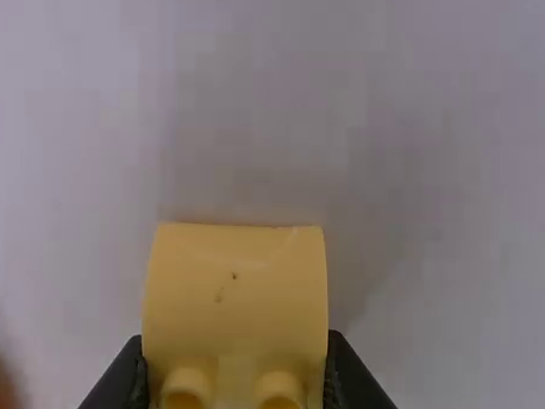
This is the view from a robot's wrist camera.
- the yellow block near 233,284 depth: 3 inches.
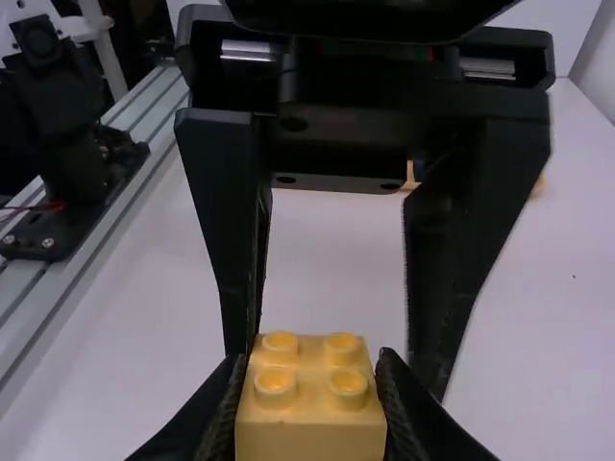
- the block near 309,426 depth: 3 inches.
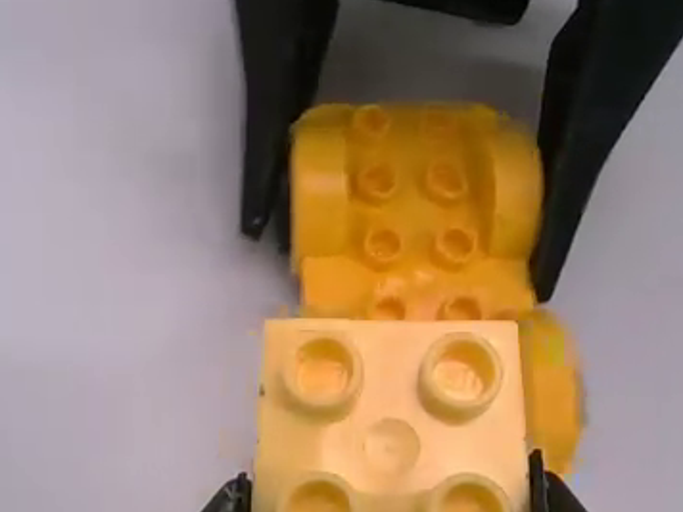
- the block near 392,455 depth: 3 inches.
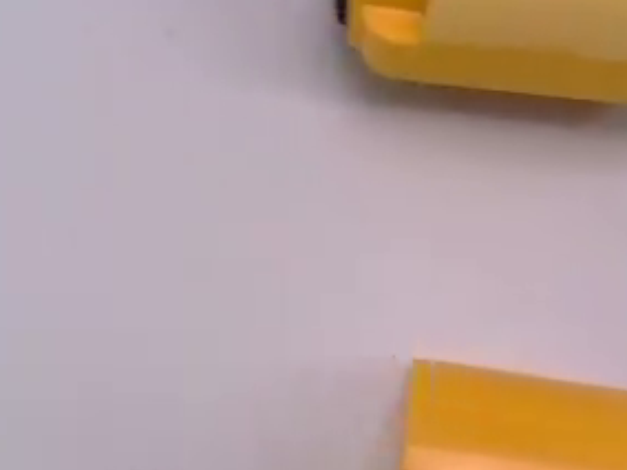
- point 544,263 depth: 5 inches.
